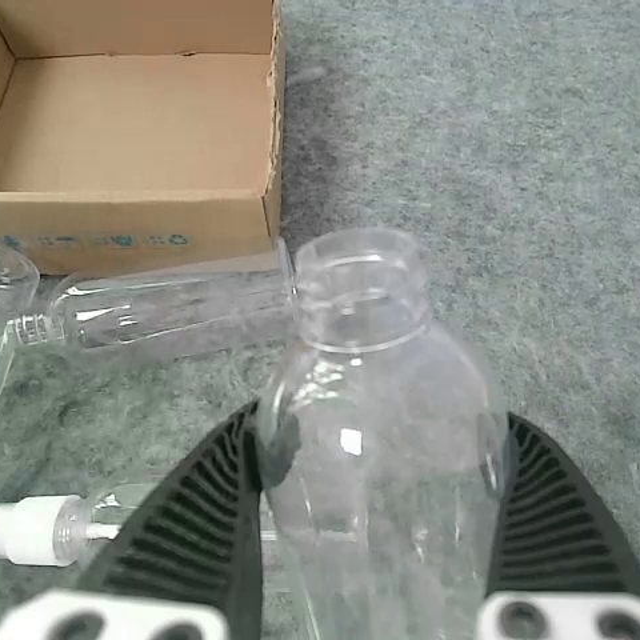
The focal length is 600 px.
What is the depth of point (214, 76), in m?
0.345
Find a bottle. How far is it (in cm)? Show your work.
Pixel: (195, 310)
Edge pixels: (147, 273), (162, 357)
Size in the image = sqrt((162 - 147)^2 + (357 - 273)^2) = 85 px
Physical size: about 3.9 cm
Distance = focal length * physical size / size in the image = 600 * 3.9 / 85 = 27.5 cm
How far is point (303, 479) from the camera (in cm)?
11.8
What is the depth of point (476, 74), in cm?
34.7
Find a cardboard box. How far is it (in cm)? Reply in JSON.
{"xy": [115, 123], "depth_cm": 32.9}
